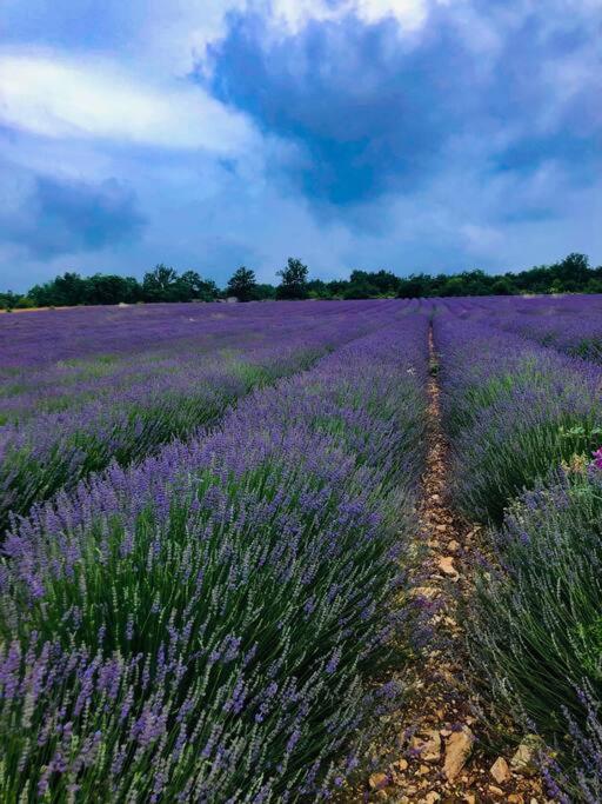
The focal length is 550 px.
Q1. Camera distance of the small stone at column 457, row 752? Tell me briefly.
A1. About 45.4 inches.

